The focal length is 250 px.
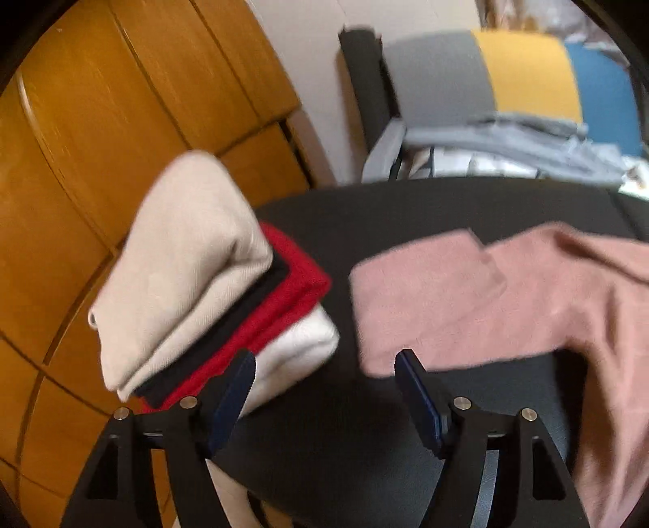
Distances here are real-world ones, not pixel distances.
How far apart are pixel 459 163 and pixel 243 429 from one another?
0.721 m

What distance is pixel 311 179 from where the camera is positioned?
1.117 m

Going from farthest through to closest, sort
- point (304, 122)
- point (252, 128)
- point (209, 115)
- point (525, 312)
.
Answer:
1. point (304, 122)
2. point (252, 128)
3. point (209, 115)
4. point (525, 312)

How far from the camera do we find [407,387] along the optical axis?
9.2cm

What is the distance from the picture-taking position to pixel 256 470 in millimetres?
168

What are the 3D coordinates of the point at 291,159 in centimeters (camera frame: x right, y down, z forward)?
(-14.8, -55.7, 101.9)

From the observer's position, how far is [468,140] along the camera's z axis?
0.550 meters

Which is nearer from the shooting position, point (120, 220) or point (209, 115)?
point (120, 220)

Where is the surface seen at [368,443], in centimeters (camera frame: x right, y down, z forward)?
(3.5, 12.3, 16.1)

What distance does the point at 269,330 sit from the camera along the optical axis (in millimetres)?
182

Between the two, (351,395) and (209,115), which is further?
(209,115)

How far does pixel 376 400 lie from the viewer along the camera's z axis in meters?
0.183

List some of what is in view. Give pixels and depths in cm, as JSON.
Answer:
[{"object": "dark table", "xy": [406, 207], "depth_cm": 34.8}]

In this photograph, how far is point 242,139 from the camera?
804mm

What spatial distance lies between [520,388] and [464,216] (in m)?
0.233

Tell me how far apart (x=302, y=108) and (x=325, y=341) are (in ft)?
4.403

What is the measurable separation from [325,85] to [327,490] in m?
1.404

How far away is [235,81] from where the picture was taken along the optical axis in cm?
72.5
